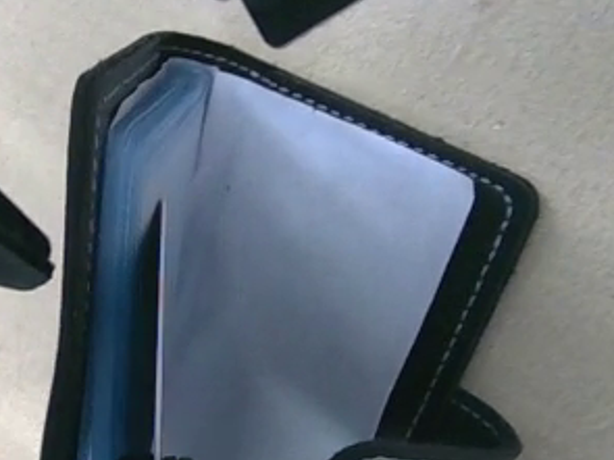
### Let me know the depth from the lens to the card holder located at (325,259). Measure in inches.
7 in

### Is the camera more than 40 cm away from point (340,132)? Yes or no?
No

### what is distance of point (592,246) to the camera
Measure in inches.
6 in

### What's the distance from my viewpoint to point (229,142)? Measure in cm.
18 cm

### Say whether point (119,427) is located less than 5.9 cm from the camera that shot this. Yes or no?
No

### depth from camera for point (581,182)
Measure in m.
0.16 m

